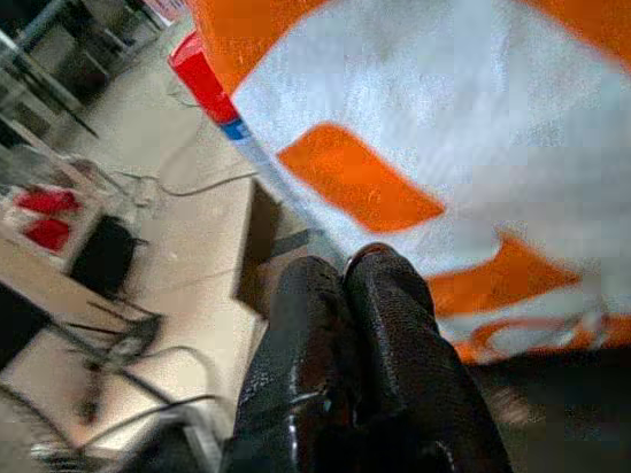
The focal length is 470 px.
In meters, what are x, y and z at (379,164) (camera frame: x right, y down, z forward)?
(0.021, -0.024, 0.155)

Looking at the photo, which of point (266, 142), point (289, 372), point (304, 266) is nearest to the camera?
point (289, 372)

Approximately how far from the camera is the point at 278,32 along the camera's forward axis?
5.37 inches

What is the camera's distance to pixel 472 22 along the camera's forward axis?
111 mm

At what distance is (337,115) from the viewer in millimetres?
147

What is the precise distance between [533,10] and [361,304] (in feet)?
0.268

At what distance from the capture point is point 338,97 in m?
0.141

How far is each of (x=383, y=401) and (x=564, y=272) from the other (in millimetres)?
132

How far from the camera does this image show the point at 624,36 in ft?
0.349

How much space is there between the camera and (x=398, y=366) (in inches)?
2.50

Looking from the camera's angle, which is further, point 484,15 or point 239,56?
point 239,56

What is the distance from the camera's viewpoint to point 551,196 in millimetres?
141

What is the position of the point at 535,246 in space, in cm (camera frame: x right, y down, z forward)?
(7.5, 0.3, 16.0)

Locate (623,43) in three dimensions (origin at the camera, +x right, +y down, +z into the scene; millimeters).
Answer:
(70, -44, 107)

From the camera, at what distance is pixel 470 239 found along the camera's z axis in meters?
0.165

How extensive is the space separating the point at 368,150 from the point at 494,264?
0.215ft

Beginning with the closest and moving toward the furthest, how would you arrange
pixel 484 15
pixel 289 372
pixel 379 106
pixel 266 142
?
1. pixel 289 372
2. pixel 484 15
3. pixel 379 106
4. pixel 266 142

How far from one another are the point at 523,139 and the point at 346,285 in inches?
2.93

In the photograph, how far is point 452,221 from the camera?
6.34 inches

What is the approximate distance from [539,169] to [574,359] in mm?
157

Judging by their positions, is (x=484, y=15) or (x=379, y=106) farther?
(x=379, y=106)

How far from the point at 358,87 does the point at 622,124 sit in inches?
2.72
